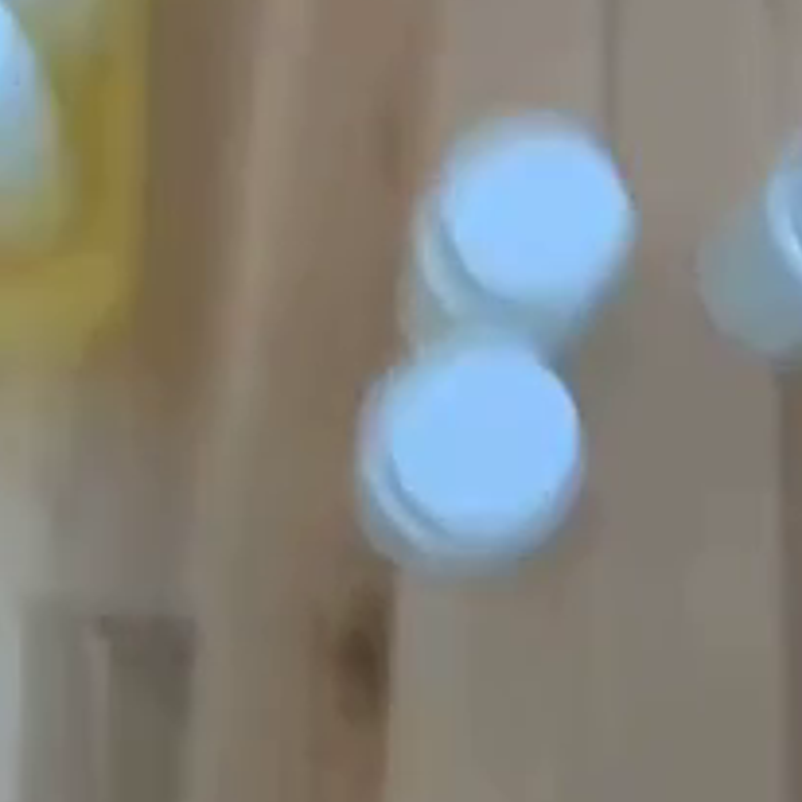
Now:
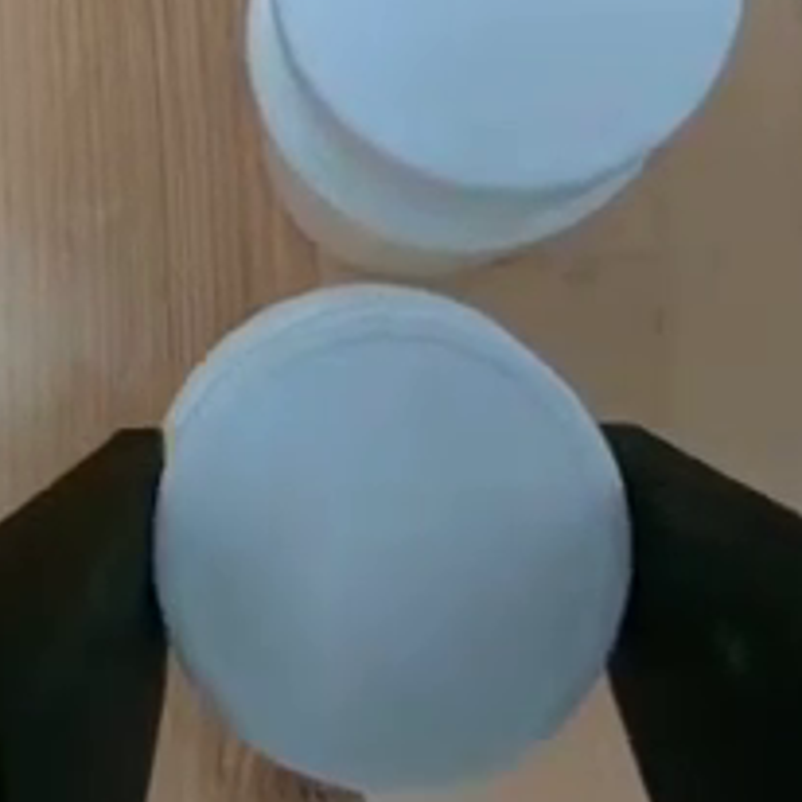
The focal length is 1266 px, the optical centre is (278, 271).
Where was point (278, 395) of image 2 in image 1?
[424, 365]
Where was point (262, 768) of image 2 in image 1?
[342, 642]
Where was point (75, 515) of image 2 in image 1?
on the gripper
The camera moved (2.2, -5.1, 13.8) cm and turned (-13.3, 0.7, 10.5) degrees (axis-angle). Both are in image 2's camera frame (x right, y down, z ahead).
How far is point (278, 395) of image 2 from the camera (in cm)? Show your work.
In image 1: (424, 365)
Lens distortion: small
Corrected for the turn = (424, 365) rotated by (13.3, -0.7, -10.5) degrees = (398, 44)
Disparity in y = 44 - 395 = -351 px
Pixels from centre = 44 - 271 = -227 px
Depth = (focal length * move down - pixels from centre * move ahead) / disparity = (1266 * (-5.1) - (-227) * 13.8) / (-351) = (-6456.6 - (-3132.6)) / (-351) = -3324 / (-351) = 9.5 cm
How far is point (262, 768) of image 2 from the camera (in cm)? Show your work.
In image 1: (342, 642)
Lens distortion: small
Corrected for the turn = (342, 642) rotated by (13.3, -0.7, -10.5) degrees = (362, 324)
Disparity in y = 324 - 768 = -444 px
Pixels from centre = 324 - 271 = 53 px
Depth = (focal length * move down - pixels from centre * move ahead) / disparity = (1266 * (-5.1) - 53 * 13.8) / (-444) = (-6456.6 - 731.4) / (-444) = -7188 / (-444) = 16.2 cm
